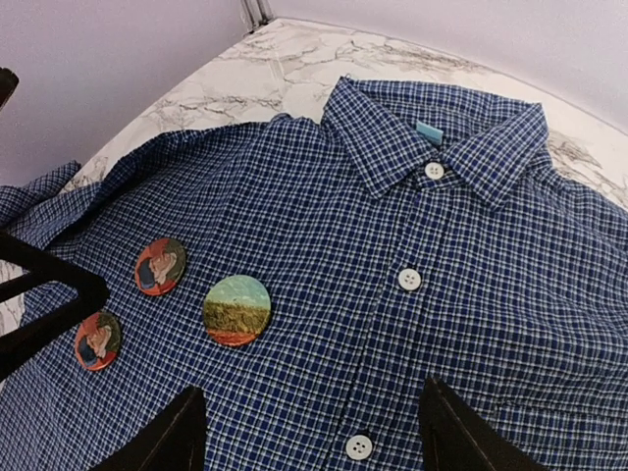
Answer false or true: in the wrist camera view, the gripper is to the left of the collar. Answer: true
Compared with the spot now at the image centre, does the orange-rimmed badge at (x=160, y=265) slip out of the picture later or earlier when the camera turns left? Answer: later
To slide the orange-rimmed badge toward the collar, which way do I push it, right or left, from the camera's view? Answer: right
